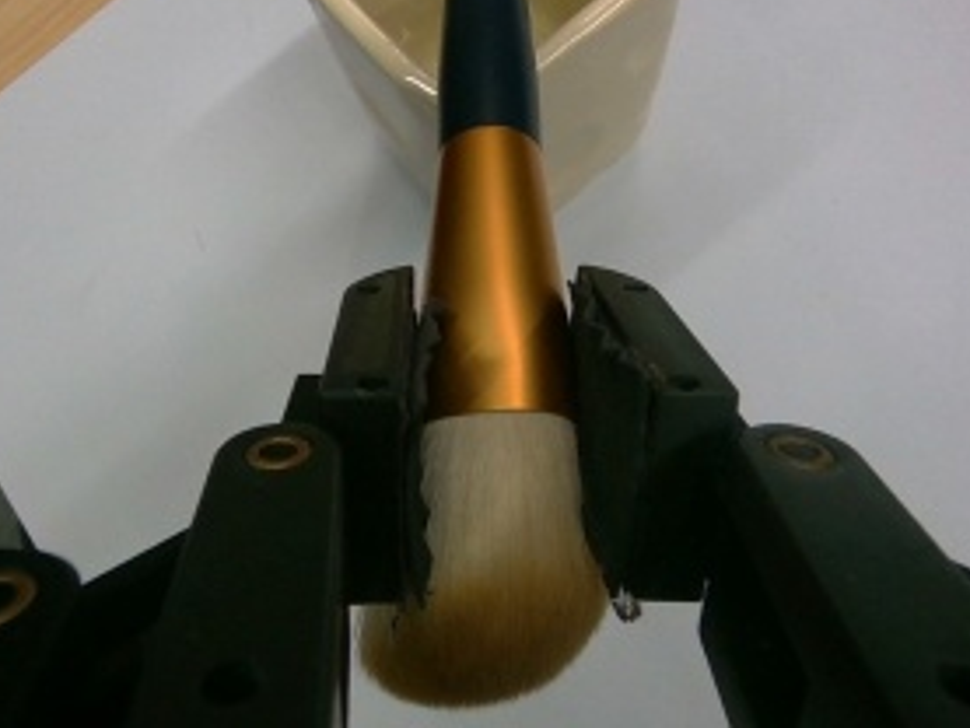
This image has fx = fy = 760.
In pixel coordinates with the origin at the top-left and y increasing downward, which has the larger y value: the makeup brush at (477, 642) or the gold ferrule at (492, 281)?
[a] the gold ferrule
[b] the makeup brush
[b] the makeup brush
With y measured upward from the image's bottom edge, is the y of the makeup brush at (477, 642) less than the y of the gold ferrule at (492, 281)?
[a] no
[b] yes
[b] yes
